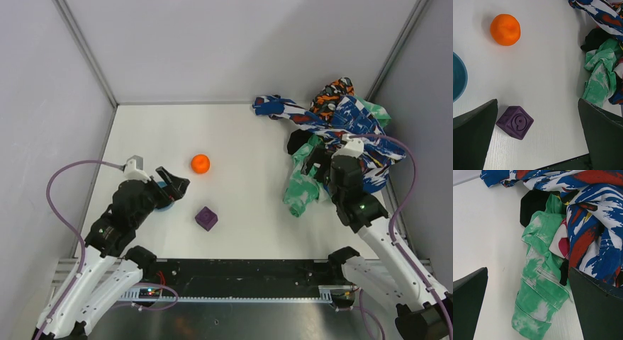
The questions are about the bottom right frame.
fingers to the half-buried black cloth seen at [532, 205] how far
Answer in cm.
about 27 centimeters
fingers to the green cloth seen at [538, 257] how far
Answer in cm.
about 16 centimeters
